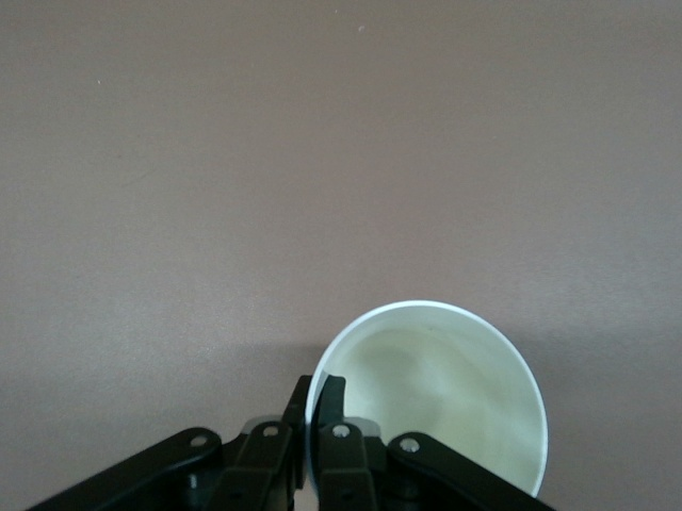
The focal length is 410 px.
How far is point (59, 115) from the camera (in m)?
0.259
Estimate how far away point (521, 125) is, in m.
0.270
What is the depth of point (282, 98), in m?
0.268
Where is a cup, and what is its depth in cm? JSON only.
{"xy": [427, 367], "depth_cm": 19.6}
